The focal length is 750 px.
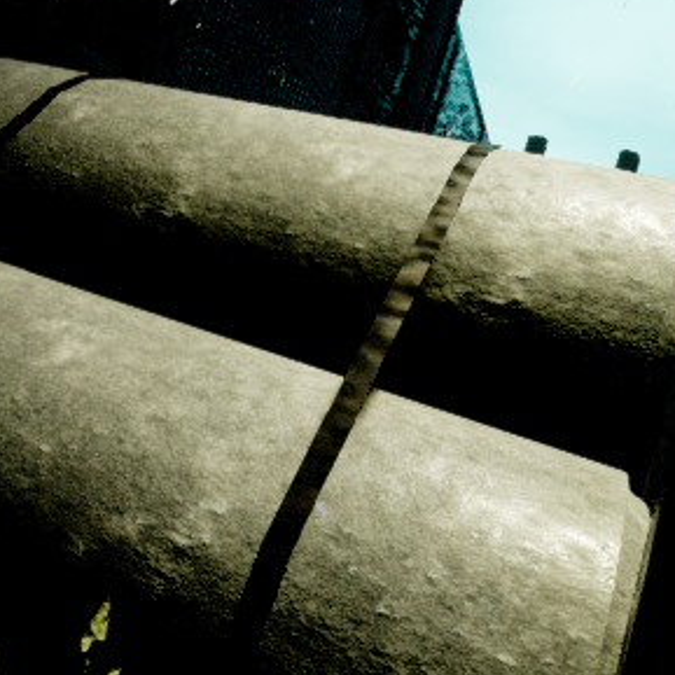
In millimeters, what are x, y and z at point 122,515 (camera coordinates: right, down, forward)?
(-912, 730, 3250)

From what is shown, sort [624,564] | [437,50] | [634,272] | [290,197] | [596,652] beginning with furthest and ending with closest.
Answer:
[437,50] → [290,197] → [634,272] → [624,564] → [596,652]

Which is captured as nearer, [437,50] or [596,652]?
[596,652]

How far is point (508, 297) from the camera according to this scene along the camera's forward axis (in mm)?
3931

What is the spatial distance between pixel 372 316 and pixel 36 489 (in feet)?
6.24

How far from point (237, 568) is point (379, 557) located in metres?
0.56

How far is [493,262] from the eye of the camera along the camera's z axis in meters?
3.98

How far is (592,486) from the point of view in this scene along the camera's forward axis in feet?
10.8

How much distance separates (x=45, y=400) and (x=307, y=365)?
4.53 ft

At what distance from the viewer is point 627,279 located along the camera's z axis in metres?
3.80

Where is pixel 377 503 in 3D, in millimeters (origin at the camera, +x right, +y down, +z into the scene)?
(151, 637, 3123)

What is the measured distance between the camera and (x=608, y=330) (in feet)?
12.4

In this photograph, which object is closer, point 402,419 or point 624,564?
point 624,564

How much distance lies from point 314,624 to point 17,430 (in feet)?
5.32

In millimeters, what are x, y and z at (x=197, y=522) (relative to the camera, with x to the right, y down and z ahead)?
(-578, 732, 3167)

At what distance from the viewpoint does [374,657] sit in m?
2.87

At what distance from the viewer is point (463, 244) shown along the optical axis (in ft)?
13.3

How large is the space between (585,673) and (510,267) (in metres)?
1.91

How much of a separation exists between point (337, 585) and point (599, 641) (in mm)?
910

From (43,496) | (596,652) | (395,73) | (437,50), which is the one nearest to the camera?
(596,652)

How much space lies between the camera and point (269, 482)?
322cm

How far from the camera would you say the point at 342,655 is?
2.90 meters

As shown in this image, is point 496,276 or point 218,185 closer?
point 496,276
